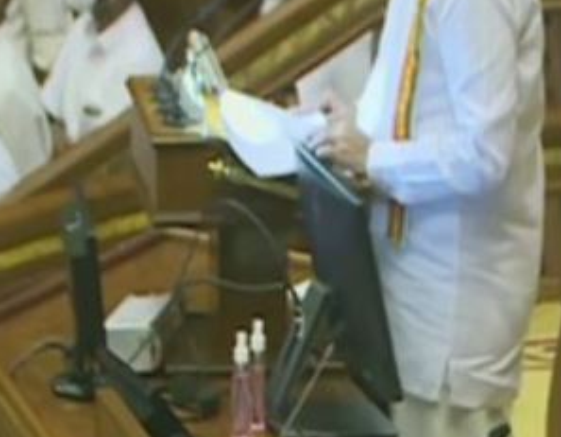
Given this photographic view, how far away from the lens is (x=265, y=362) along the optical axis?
9.07 m

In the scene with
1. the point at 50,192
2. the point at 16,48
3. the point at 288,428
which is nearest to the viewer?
the point at 288,428

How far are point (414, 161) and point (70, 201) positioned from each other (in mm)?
1076

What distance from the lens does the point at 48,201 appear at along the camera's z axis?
1108 cm

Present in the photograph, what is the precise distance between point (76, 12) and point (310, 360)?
245 inches

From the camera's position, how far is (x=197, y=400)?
913cm

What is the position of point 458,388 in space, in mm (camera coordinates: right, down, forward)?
(275, 264, 9460)

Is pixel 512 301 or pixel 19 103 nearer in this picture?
pixel 512 301

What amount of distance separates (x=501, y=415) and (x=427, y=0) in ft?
2.58

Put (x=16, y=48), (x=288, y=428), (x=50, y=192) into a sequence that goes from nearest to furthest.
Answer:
(x=288, y=428) < (x=50, y=192) < (x=16, y=48)

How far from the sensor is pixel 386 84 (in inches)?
371

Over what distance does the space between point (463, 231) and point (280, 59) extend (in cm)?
300

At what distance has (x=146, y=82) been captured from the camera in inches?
392

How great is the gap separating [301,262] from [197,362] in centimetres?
106

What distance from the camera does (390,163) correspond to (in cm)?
924

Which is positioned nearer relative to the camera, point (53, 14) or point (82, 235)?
point (82, 235)

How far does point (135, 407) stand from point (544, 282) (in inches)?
196

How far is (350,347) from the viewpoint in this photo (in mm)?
8914

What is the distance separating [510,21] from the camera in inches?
363

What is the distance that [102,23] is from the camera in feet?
47.4

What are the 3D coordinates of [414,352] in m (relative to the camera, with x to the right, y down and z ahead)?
(0.21, 0.21, 9.48)

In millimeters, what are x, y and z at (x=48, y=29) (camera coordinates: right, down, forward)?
(-592, -481, 15523)

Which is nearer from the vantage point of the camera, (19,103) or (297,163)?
(297,163)
